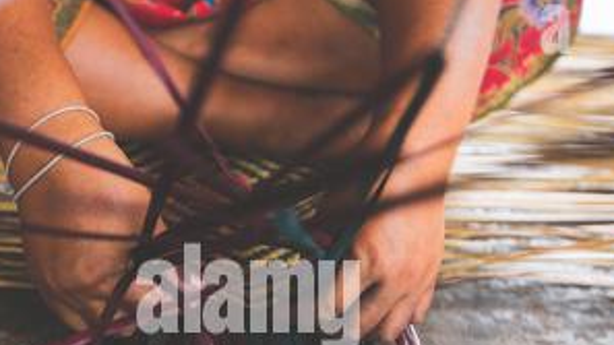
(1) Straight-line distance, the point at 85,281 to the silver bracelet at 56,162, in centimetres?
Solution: 6.4cm
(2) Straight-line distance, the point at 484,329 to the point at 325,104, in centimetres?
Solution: 16.7cm
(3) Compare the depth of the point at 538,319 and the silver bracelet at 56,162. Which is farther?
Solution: the point at 538,319
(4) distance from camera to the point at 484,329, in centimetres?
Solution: 89.3cm
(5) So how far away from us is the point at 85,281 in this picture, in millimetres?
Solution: 784mm
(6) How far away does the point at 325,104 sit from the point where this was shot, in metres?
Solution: 0.917m
